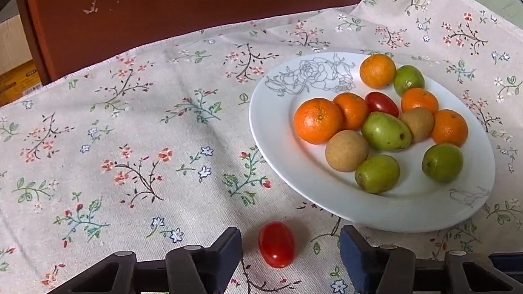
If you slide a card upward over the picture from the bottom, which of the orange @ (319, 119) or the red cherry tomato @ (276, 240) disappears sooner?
The red cherry tomato.

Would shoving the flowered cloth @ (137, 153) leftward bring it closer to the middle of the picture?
No.

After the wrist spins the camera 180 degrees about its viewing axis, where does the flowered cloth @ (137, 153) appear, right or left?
Right.

